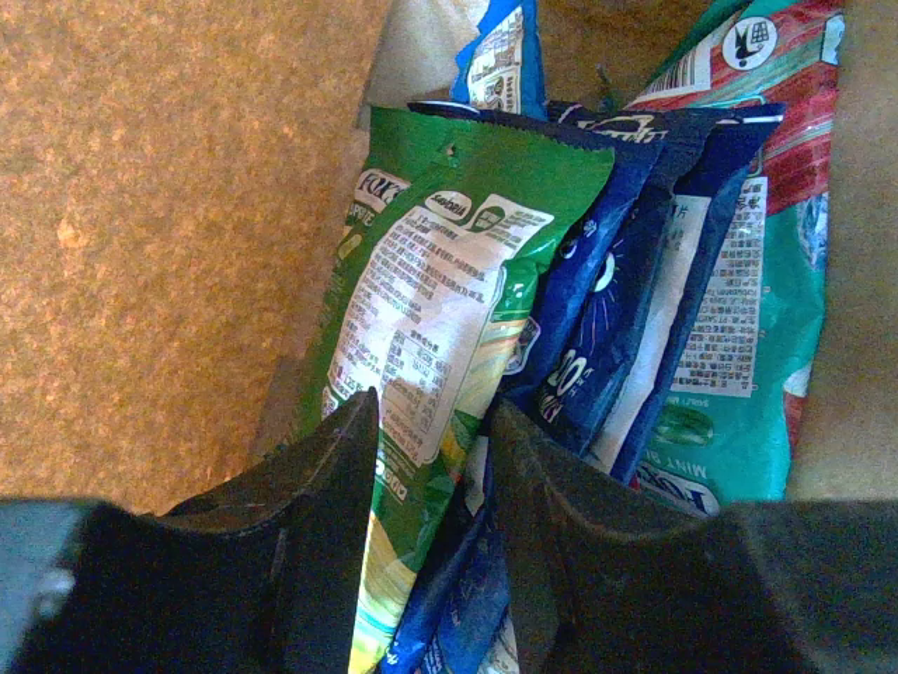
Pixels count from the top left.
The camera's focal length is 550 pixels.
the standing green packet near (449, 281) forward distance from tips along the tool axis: 3 centimeters
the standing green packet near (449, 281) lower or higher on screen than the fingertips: higher
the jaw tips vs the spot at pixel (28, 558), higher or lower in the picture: higher
